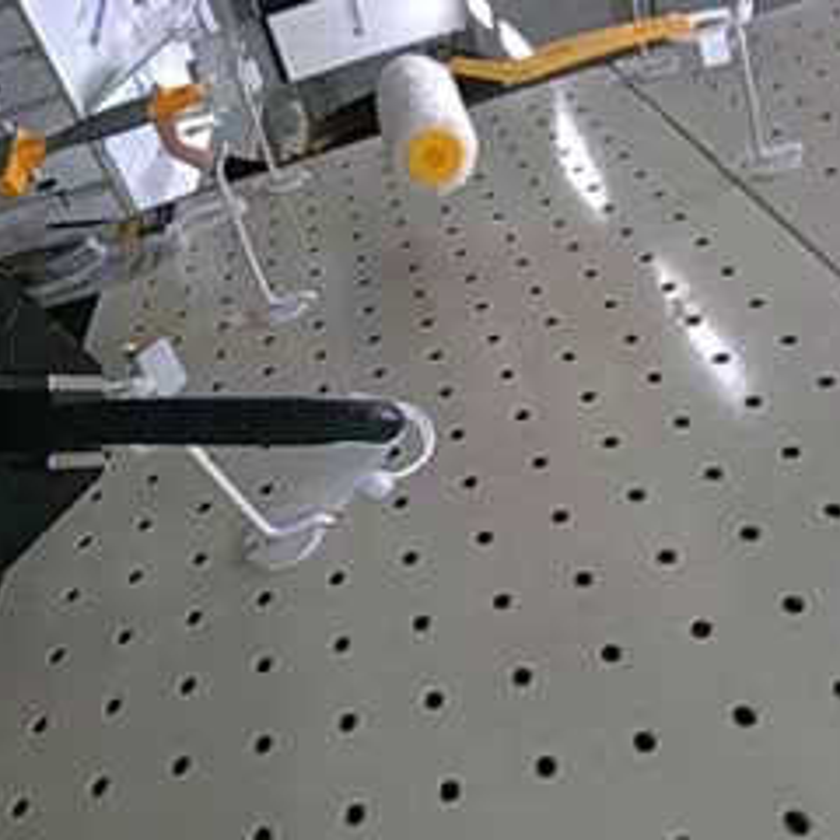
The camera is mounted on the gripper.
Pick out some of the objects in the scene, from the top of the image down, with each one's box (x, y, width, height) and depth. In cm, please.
metal pegboard hook: [732, 0, 73, 178]; 42.5 cm
metal pegboard hook: [616, 0, 66, 80]; 57.1 cm
metal pegboard hook: [231, 38, 77, 158]; 58.1 cm
white paint roller: [378, 56, 102, 140]; 33.8 cm
metal pegboard hook: [217, 144, 101, 182]; 44.6 cm

